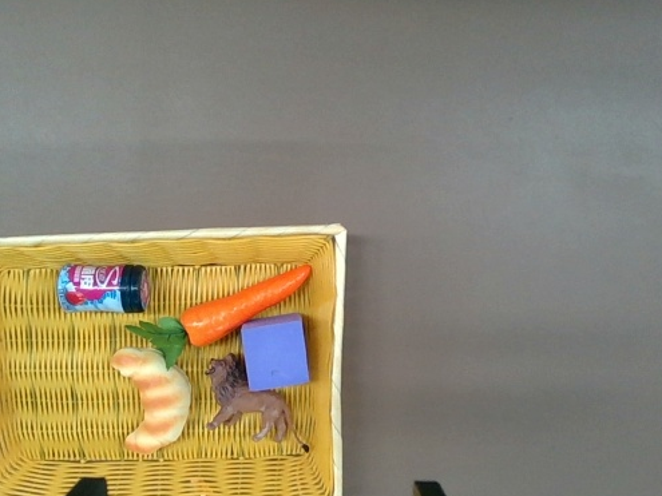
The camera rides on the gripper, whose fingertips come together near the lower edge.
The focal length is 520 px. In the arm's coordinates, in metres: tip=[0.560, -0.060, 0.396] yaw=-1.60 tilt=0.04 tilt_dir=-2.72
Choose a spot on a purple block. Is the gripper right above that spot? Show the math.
Purple block: pixel (274, 341)
Spot straight below the gripper: (279, 305)
Gap right in the picture ≈ -0.005 m
Gap up in the picture ≈ -0.027 m
Picture right, in the arm's axes = (cos(yaw), sin(yaw)) = (cos(-1.60), sin(-1.60)) = (-0.029, -1.000)
Picture up, in the arm's axes = (-sin(yaw), cos(yaw)) = (1.000, -0.029)
Move = gap right * picture right + gap up * picture up = -0.005 * (-0.029, -1.000) + (-0.027) * (1.000, -0.029) = (-0.027, 0.006) m
Target = tip + move = (0.560, -0.060) + (-0.027, 0.006) = (0.533, -0.054) m
Distance to move = sqrt((-0.027)^2 + 0.006^2) = 0.028 m
Lined up (within 0.02 m)? 0.028 >= 0.02, so no
